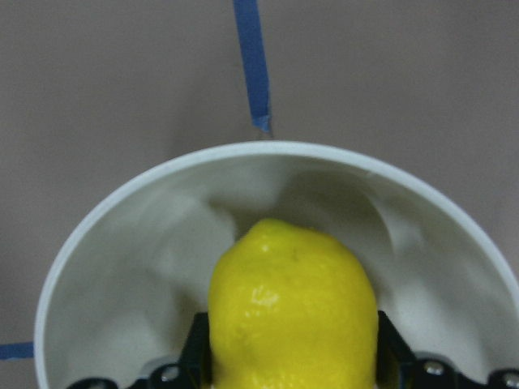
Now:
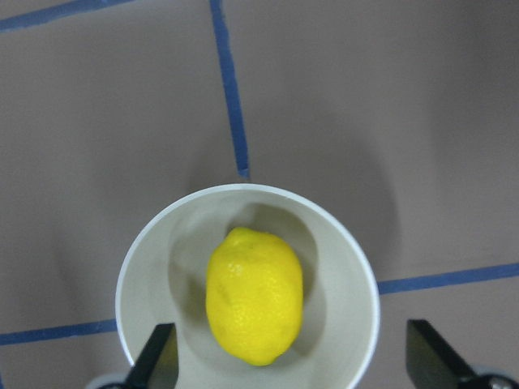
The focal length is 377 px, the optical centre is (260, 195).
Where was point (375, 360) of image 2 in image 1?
out of view
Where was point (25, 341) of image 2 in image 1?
out of view
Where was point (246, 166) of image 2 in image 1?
[267, 111]
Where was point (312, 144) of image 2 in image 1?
[379, 73]
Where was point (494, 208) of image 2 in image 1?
out of view
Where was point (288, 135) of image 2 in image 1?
[338, 57]
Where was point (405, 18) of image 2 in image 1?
out of view
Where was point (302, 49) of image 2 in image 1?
out of view
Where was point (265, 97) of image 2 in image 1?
out of view
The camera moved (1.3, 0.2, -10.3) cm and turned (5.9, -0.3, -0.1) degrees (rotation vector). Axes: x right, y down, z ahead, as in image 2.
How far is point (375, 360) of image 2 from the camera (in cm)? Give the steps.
In image 1: out of view, so can't triangulate
Estimated depth ≈ 28.0 cm
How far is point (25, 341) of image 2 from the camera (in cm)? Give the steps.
In image 1: out of view, so can't triangulate
Estimated depth ≈ 30.3 cm
